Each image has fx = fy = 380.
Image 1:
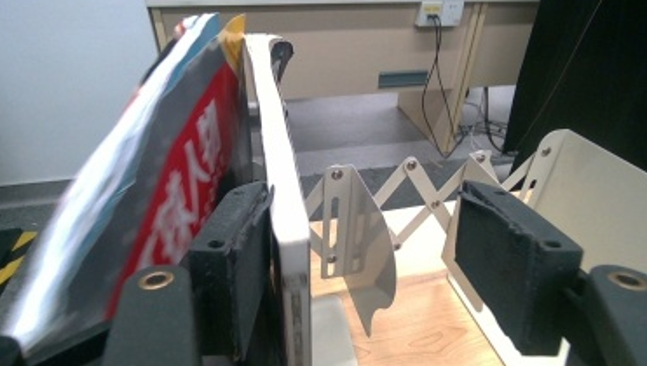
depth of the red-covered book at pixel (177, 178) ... 128 mm
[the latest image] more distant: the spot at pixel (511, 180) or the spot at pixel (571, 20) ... the spot at pixel (571, 20)
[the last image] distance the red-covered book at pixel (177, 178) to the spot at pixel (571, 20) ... 1527 mm
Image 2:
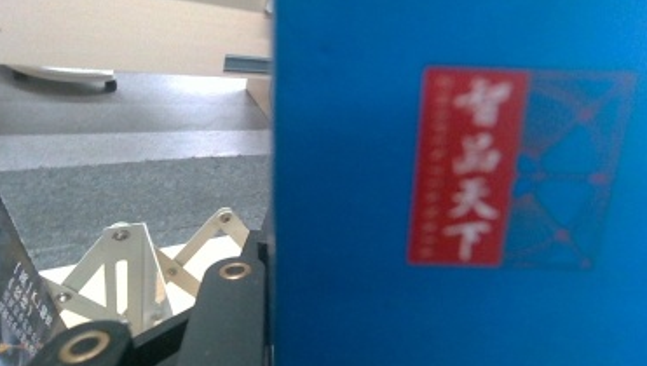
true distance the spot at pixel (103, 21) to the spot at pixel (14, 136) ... 590 mm
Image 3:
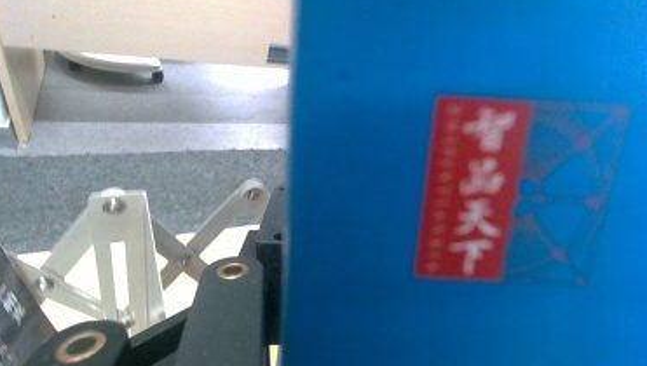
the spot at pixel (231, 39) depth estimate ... 1325 mm
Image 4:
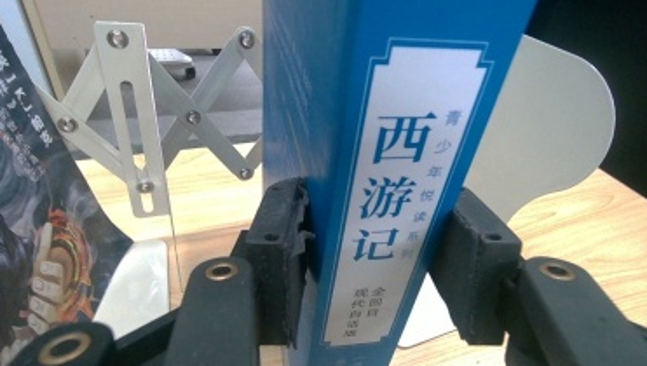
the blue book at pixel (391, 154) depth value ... 71 mm
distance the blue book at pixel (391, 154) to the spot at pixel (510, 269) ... 34 mm
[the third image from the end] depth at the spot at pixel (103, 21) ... 1167 mm
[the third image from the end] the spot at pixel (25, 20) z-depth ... 1074 mm
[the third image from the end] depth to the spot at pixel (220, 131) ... 1792 mm
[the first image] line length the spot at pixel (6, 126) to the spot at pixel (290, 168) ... 1709 mm
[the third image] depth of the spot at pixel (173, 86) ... 1825 mm
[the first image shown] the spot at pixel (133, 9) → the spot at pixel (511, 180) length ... 1314 mm
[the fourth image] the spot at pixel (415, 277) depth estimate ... 94 mm
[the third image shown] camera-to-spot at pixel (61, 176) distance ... 1214 mm
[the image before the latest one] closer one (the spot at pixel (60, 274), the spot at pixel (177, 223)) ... the spot at pixel (60, 274)
